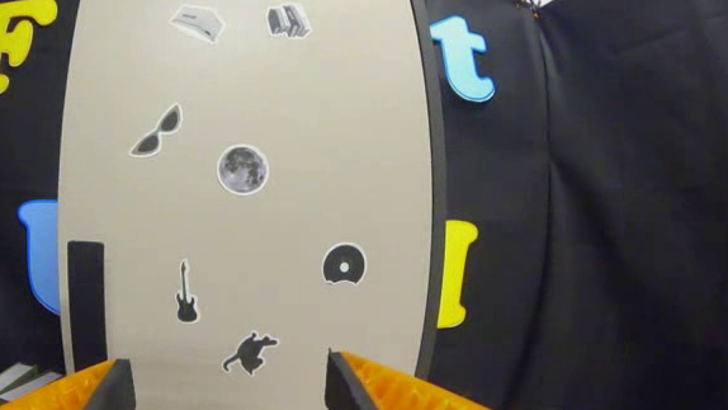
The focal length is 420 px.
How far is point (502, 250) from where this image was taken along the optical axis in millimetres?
979

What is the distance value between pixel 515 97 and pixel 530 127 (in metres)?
0.099

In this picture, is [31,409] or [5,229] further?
[5,229]

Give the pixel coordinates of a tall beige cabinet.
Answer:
[244, 222]

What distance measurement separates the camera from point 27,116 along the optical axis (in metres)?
0.657

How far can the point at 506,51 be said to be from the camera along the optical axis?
1.047 m

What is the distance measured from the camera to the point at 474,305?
963mm

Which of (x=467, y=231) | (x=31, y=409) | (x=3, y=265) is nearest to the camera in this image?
(x=31, y=409)

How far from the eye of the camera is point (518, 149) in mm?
1014

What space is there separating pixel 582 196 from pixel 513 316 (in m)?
0.382

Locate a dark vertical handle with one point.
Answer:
(86, 301)

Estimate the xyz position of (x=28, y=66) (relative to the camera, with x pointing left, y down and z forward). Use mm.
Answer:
(731, -369, 663)

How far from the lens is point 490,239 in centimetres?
98.0

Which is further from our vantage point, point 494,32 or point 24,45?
point 494,32

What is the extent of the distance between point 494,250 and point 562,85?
55.0 cm

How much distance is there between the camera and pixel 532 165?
100.7 cm

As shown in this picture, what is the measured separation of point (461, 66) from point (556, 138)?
32.9 cm

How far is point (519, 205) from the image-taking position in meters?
0.993

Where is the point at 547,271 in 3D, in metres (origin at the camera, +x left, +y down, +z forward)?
(-0.479, 0.187, 0.979)
